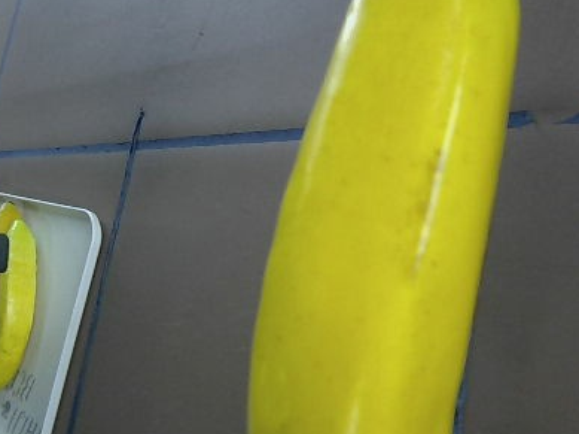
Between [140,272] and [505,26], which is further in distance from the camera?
[140,272]

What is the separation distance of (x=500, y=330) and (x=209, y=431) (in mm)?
250

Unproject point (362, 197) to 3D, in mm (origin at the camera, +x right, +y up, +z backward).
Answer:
(12, 3, -116)

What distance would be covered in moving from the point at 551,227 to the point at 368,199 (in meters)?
0.297

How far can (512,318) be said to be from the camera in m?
0.387

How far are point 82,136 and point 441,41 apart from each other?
2.340 ft

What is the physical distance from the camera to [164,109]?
2.214ft

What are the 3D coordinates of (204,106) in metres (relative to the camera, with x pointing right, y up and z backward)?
(-0.078, 0.102, -0.631)

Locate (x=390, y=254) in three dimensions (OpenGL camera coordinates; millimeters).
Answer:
(16, -6, -112)

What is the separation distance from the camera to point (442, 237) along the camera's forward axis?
0.114 meters

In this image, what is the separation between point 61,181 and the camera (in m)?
0.790

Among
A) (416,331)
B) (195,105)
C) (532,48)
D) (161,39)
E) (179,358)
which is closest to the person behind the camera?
(416,331)

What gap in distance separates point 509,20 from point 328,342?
7.0 cm

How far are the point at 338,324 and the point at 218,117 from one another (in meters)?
0.517

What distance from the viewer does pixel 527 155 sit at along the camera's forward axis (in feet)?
1.312

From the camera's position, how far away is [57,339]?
2.339 ft

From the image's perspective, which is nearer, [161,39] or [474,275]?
[474,275]

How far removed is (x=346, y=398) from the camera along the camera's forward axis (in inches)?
4.30

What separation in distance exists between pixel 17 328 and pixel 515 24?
706mm

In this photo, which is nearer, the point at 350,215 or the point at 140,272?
the point at 350,215

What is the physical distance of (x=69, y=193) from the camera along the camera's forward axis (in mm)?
772

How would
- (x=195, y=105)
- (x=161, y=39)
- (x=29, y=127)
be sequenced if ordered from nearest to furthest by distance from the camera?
(x=195, y=105), (x=161, y=39), (x=29, y=127)

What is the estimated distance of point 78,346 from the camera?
687 millimetres
